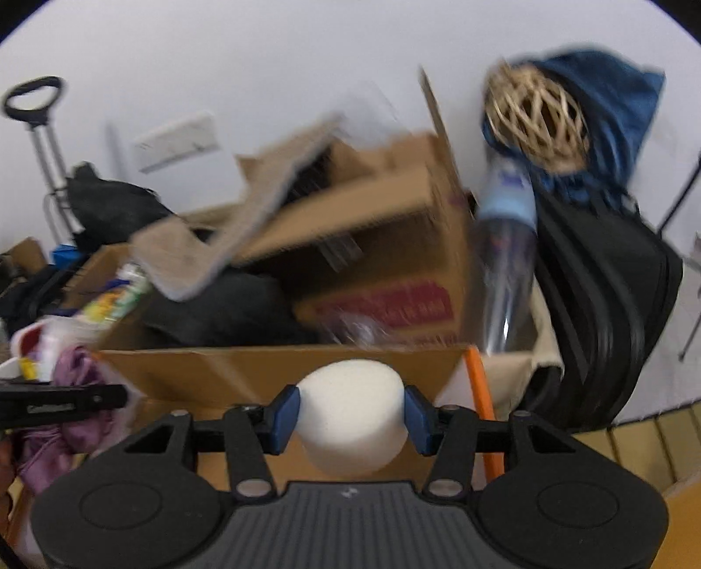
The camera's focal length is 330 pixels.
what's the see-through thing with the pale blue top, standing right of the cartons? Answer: it looks like a clear plastic bottle or tumbler with a light blue top.
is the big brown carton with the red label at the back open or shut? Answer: open, flaps up
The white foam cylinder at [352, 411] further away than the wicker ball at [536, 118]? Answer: no
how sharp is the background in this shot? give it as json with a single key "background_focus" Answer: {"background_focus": "blurry"}
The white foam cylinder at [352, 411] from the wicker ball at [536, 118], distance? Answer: Best guess: 52.4 centimeters.
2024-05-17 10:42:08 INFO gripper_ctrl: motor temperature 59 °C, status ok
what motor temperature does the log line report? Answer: the log line reports a motor temperature of 59 °C.
